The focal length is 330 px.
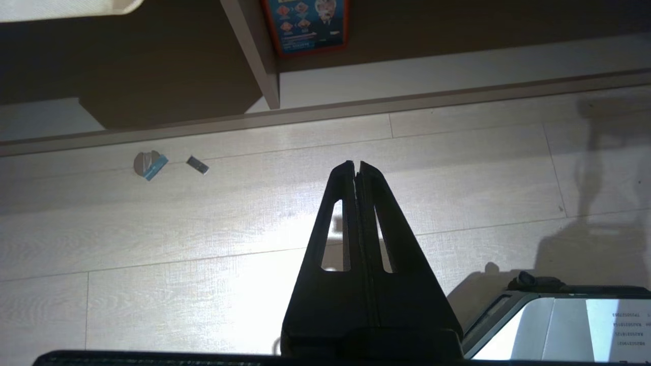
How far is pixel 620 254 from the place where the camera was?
2.005ft

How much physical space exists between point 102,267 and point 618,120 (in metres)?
1.06

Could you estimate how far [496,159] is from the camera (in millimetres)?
652

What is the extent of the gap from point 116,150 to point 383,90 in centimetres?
54.8

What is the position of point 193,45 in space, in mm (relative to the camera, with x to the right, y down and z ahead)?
(-252, -267, 628)

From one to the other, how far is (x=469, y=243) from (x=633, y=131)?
0.41m

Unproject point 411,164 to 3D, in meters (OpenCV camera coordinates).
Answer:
(0.168, -0.042, 0.655)

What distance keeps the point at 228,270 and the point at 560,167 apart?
674 mm

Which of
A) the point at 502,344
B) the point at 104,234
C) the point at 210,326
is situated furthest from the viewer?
the point at 104,234

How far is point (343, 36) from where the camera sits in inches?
23.40

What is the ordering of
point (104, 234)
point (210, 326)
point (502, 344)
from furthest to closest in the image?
point (104, 234)
point (210, 326)
point (502, 344)

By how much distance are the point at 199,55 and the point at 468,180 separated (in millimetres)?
569

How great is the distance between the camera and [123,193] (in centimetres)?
66.0

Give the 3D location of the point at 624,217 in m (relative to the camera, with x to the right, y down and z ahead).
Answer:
(0.567, 0.061, 0.624)

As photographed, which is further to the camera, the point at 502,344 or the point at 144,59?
the point at 144,59

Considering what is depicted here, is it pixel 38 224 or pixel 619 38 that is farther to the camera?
pixel 38 224

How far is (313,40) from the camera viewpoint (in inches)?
23.25

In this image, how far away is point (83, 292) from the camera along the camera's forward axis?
625 mm

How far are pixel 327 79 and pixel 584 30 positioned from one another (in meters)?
0.49

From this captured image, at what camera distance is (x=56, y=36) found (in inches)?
25.23

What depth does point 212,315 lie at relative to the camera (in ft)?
1.99

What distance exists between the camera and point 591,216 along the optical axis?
0.63m

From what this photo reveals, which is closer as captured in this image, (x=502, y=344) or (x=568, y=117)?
(x=502, y=344)
